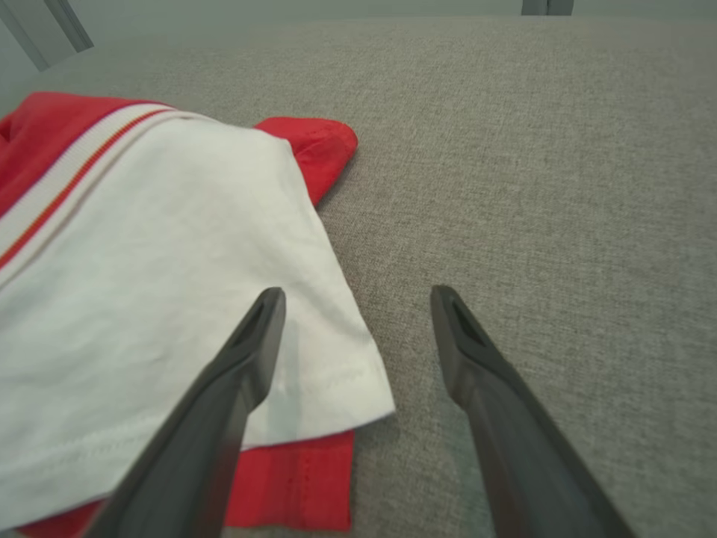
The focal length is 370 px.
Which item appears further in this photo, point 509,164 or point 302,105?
point 302,105

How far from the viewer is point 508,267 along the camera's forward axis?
145mm

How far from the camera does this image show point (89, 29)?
724 millimetres

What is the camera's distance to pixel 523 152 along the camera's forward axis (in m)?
0.19

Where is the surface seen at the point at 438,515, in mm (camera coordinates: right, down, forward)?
(22, 67, 100)

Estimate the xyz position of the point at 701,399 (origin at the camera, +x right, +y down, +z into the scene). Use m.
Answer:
(0.099, 0.038, 0.107)

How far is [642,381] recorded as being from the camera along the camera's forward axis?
0.368 feet

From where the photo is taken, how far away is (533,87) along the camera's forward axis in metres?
0.22

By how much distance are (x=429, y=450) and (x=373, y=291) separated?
59 mm

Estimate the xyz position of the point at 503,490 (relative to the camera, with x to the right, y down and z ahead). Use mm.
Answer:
(25, 39, 65)

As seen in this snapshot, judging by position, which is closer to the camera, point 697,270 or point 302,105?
point 697,270

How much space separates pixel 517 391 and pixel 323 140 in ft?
0.49

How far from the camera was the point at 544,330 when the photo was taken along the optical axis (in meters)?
0.13

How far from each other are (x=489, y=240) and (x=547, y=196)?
1.45 inches

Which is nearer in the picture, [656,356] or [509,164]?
[656,356]

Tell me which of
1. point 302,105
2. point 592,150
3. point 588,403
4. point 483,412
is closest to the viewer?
point 483,412

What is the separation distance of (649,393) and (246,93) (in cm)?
29.8

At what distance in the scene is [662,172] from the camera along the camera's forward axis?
6.37 inches

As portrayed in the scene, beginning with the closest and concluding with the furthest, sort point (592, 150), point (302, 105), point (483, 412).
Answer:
point (483, 412) → point (592, 150) → point (302, 105)

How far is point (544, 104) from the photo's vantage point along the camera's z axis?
20.8 centimetres

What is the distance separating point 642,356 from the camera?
0.12 m

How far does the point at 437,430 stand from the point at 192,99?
303mm
